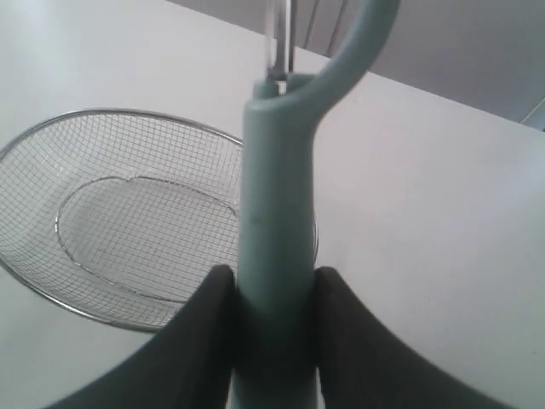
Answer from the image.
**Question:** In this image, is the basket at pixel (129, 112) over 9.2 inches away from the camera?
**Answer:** Yes.

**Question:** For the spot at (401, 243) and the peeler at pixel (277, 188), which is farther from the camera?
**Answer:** spot at (401, 243)

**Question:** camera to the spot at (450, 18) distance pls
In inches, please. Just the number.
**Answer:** 33.0

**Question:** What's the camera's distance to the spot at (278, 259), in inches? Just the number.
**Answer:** 3.9

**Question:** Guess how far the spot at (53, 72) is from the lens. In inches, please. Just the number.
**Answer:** 21.5

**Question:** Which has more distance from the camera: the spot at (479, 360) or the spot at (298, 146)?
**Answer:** spot at (479, 360)

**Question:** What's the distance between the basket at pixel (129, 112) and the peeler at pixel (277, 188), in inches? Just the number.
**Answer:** 14.8

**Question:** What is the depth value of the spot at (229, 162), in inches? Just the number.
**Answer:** 18.1

